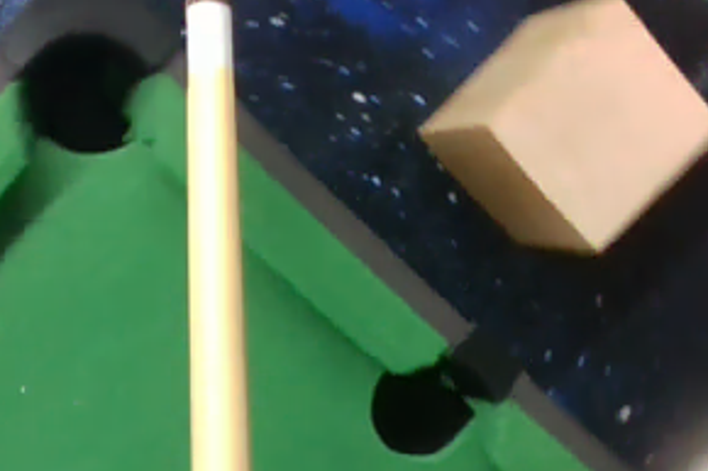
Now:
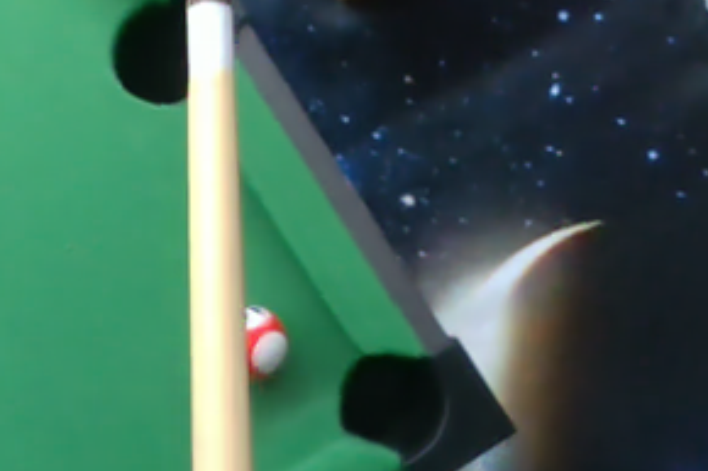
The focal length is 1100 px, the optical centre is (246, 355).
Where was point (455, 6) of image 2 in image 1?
hidden
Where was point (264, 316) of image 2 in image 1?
out of view
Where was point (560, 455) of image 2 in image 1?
out of view
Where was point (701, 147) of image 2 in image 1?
out of view
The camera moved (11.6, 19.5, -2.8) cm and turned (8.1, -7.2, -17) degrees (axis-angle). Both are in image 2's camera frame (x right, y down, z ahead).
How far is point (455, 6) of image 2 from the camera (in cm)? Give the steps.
Match in image 1: hidden, so can't triangulate
Depth ≈ 43.2 cm
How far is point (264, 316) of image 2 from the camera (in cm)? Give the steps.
Match in image 1: out of view, so can't triangulate
Depth ≈ 36.0 cm
